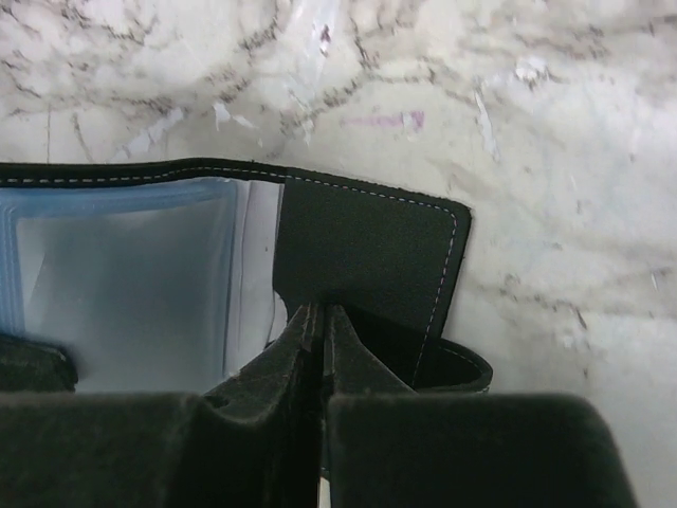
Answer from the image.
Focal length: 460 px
Where along the depth axis is the point at column 277, row 475, counting from the camera in cm? Answer in a sentence. -> I'd estimate 6.1 cm.
Estimate depth: the point at column 427, row 170. (Unit: cm) Answer in a sentence. -> The depth is 13.5 cm.
Please determine how far apart the point at column 427, row 170 and the point at column 405, row 64 are. (Unit: cm) Tell me briefly. -> ~3.1 cm
